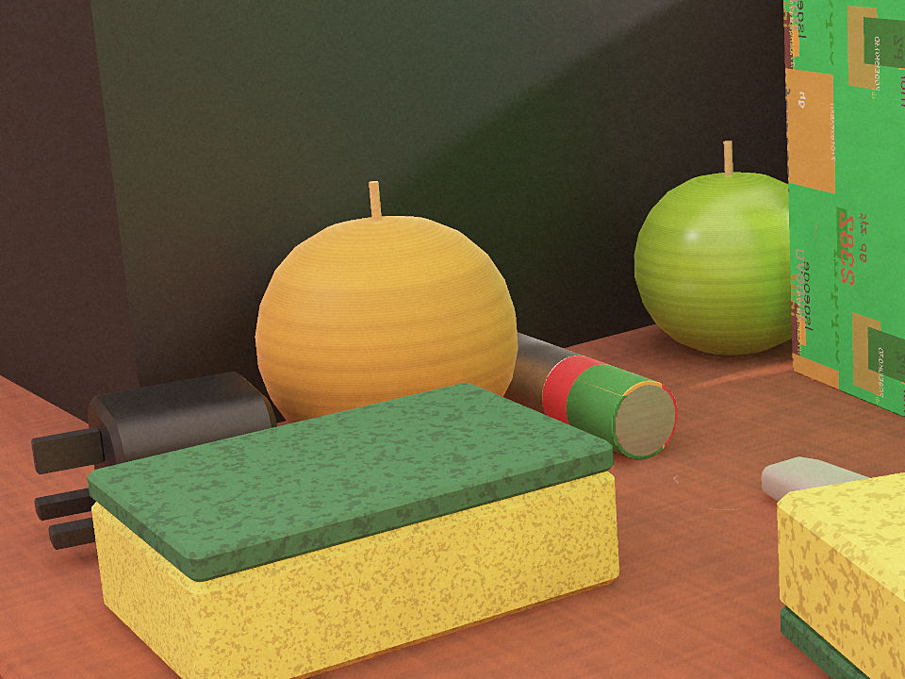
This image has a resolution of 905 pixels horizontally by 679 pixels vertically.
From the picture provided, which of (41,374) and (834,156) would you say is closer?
(834,156)

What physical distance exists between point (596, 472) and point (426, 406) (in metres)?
0.05

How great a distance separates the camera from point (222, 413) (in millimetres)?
421

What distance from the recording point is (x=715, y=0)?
1.901 ft

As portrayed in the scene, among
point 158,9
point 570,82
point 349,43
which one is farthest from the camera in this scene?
point 570,82

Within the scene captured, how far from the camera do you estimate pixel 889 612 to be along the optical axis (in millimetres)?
304

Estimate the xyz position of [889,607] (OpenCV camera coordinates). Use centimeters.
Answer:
(7.5, 4.6, 30.4)

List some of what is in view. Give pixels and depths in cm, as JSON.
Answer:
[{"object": "battery", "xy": [594, 397], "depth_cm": 46.1}]

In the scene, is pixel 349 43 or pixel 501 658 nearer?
pixel 501 658

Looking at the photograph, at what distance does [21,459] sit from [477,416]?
162mm

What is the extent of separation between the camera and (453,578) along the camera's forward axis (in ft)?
1.19

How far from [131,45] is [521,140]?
0.433ft

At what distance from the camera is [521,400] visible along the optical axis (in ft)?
1.61

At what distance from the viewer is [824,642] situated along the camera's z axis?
1.100 ft

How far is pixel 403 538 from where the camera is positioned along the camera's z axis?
1.159 ft

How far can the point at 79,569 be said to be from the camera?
0.42m

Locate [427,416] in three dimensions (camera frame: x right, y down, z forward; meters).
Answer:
(-0.006, 0.018, 0.404)

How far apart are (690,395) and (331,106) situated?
132 mm
